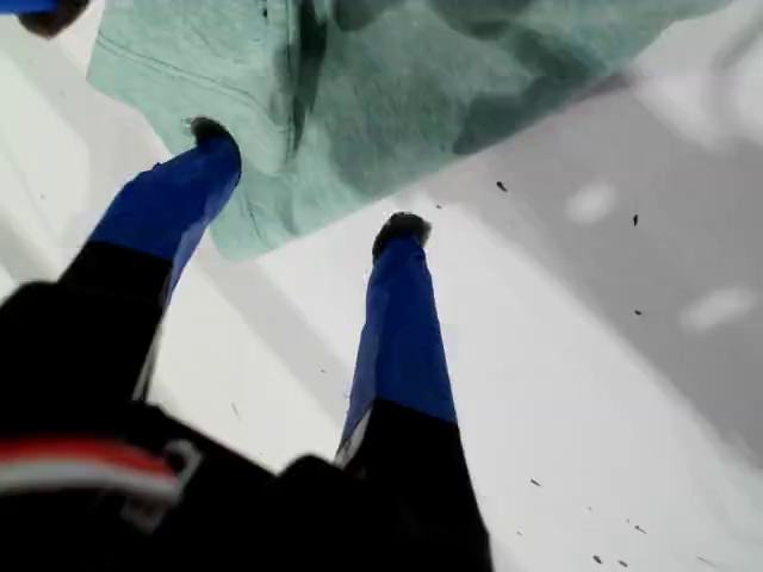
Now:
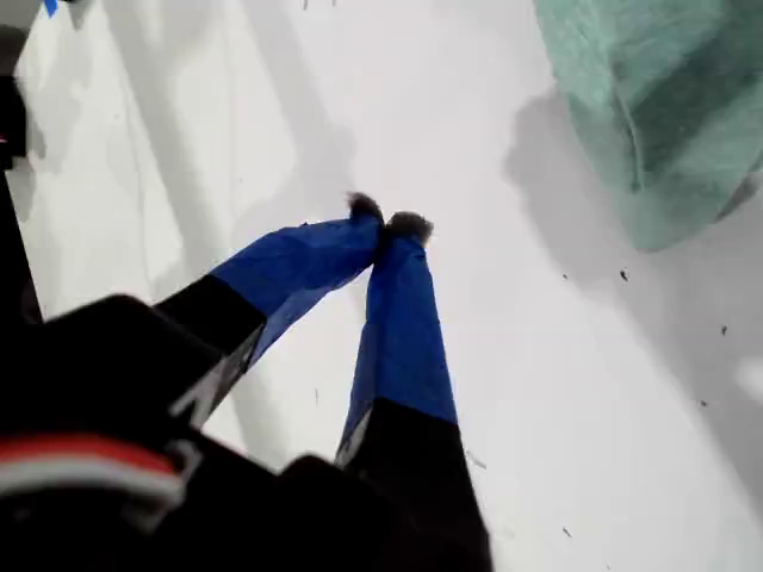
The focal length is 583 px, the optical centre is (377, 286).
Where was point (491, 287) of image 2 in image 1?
[324, 241]
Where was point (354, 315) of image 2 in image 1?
[212, 316]
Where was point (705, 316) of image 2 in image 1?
[549, 197]
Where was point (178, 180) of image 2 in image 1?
out of view
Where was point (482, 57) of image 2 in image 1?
out of view
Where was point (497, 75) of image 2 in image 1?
out of view
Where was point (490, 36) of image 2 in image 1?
out of view
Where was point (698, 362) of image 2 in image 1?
[562, 252]
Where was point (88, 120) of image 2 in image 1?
out of view
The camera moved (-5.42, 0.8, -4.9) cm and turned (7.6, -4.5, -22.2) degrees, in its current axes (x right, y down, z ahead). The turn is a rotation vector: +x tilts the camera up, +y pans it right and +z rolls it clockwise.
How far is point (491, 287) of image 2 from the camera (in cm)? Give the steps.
In image 1: (324, 241)
Lens distortion: small
Corrected for the turn = (324, 241) rotated by (-7.6, 4.5, 22.2) degrees = (375, 309)
Shift in x = 375 - 491 = -116 px
Pixels from centre = 375 - 377 = -2 px
Depth = (focal length * move right - pixels from centre * move ahead) / shift = (583 * (-5.42) - (-2) * (-4.9)) / (-116) = (-3159.86 - 9.8) / (-116) = -3169.66 / (-116) = 27.3 cm
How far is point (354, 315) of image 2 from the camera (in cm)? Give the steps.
In image 1: (212, 316)
Lens distortion: small
Corrected for the turn = (212, 316) rotated by (-7.6, 4.5, 22.2) degrees = (244, 336)
Shift in x = 244 - 354 = -110 px
Pixels from centre = 244 - 377 = -133 px
Depth = (focal length * move right - pixels from centre * move ahead) / shift = (583 * (-5.42) - (-133) * (-4.9)) / (-110) = (-3159.86 - 651.7) / (-110) = -3811.56 / (-110) = 34.7 cm
